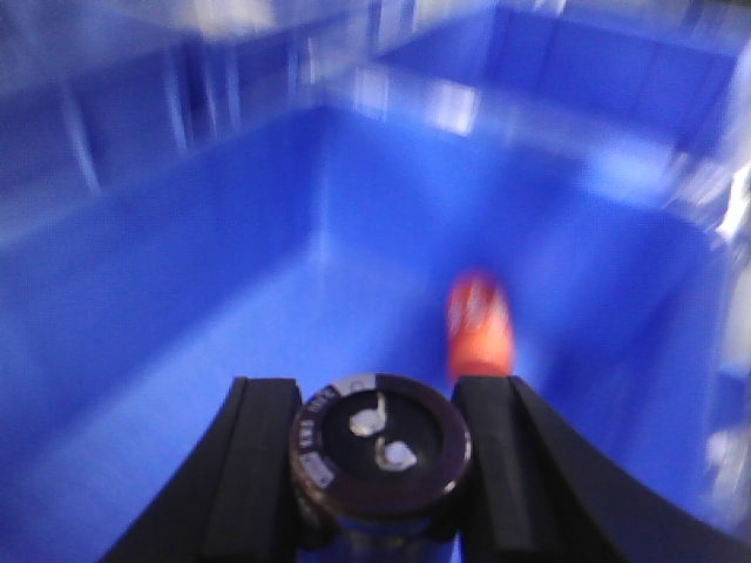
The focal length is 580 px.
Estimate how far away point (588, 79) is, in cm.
84.6
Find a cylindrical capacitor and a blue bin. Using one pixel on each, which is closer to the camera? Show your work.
Cylindrical capacitor: at (381, 446), depth ≈ 8.8 cm
Blue bin: at (298, 245), depth ≈ 48.4 cm
Compare the depths: 8.8 < 48.4
Answer: cylindrical capacitor
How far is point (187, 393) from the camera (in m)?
0.372
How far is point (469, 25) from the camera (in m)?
0.797
